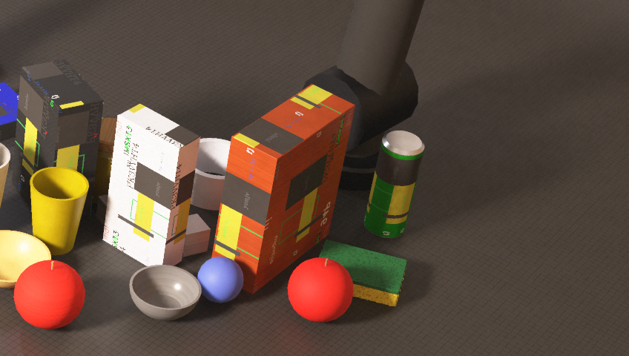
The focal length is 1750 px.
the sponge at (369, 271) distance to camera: 2.10 m
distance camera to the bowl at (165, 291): 2.03 m
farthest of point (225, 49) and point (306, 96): point (225, 49)
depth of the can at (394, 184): 2.15 m
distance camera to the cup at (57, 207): 2.02 m
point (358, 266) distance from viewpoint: 2.10 m
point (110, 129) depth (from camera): 2.13 m
